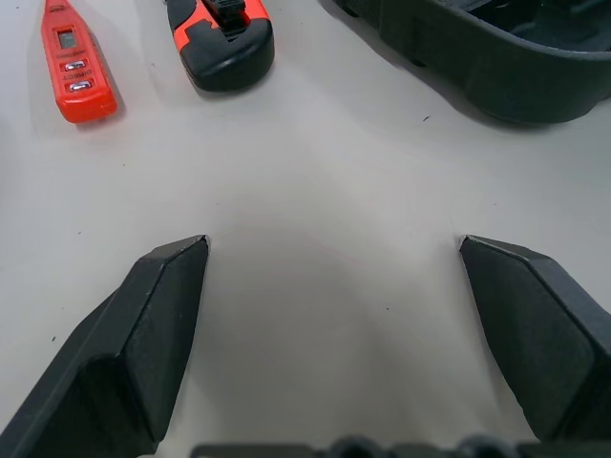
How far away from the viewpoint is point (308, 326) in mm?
93

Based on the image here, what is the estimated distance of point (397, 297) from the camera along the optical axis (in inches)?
3.78

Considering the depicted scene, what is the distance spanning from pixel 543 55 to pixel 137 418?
0.412 feet

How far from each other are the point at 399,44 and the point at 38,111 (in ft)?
0.440

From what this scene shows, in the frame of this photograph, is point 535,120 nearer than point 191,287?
No

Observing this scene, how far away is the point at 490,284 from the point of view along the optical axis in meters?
0.085

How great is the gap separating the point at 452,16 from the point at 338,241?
7.4 centimetres

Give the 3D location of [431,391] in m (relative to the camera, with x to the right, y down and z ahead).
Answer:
(0.029, 0.036, 0.084)

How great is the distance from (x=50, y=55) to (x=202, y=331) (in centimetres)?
12.0

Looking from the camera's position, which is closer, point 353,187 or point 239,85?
point 353,187

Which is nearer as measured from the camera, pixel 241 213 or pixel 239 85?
pixel 241 213

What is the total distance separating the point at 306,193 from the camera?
114mm

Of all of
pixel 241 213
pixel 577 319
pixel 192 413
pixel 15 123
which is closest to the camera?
pixel 577 319

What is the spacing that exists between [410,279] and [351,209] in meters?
0.026

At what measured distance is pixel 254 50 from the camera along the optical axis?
0.428 ft

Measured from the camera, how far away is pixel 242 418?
0.082 meters

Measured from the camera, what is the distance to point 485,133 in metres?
0.123

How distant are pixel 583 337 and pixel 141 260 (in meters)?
0.081

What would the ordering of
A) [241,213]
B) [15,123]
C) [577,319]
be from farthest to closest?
[15,123] → [241,213] → [577,319]

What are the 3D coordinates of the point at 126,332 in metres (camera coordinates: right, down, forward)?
(-0.029, 0.016, 0.060)

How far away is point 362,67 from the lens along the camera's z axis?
0.476 feet

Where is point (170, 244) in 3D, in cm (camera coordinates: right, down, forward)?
(-3.4, 0.4, 9.4)

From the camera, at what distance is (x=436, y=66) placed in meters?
0.124
